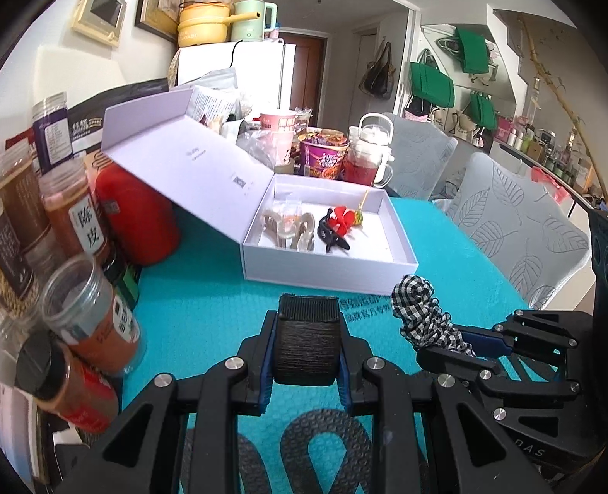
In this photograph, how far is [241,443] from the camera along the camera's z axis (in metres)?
0.149

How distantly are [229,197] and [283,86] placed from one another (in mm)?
879

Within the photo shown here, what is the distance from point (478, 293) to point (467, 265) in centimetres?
7.0

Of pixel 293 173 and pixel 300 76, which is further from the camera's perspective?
pixel 300 76

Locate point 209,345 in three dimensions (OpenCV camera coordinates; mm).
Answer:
(-101, 105, 224)

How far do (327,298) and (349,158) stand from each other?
504 mm

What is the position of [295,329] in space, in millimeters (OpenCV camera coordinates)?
(-3, 31, 86)

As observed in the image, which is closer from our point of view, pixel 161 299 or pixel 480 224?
pixel 161 299

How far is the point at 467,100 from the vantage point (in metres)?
1.647

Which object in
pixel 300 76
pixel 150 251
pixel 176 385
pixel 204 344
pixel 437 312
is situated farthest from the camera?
pixel 300 76

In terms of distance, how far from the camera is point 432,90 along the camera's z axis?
1378 mm

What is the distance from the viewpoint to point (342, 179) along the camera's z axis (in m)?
0.645

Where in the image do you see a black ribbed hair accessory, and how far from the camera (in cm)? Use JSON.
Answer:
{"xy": [306, 342], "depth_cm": 8.4}

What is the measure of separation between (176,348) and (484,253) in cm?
67.9

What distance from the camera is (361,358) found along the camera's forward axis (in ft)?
0.264

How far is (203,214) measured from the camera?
25.6cm

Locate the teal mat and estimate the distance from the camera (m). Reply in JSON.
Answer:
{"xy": [210, 288], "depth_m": 0.286}

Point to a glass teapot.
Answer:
(371, 157)

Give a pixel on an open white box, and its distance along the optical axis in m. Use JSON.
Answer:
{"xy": [326, 267], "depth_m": 0.284}

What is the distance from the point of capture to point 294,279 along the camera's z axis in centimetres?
30.0

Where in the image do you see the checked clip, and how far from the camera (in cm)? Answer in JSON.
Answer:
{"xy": [419, 308], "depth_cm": 12.9}

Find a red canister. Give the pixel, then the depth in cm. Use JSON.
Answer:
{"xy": [136, 219], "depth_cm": 25.8}

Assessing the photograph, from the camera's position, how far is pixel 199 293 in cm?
27.8
